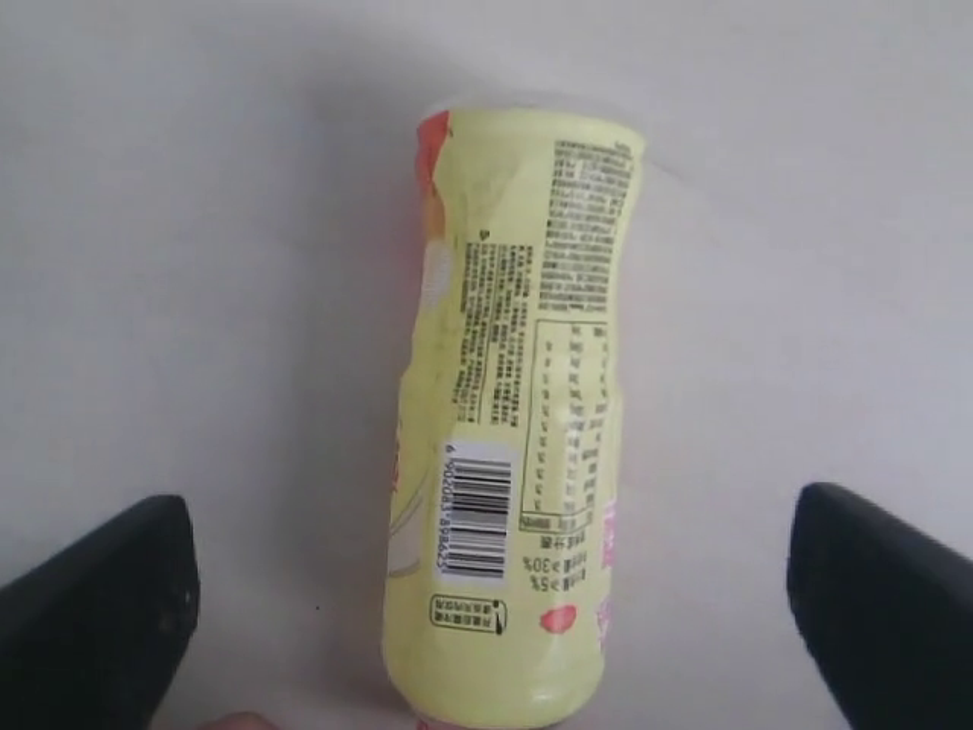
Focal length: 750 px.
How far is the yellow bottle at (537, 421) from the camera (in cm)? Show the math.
Physical span ≈ 6.0 cm
Edges: (401, 411), (619, 428)
Span in pixels = √((619 - 401)² + (428 - 411)²) = 219 px
Distance from the camera = focal length · physical span / span in pixels = 750 · 6.0 / 219 = 20.5 cm
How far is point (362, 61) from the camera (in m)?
0.248
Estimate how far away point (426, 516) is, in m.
0.189
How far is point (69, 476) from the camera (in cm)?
25.7
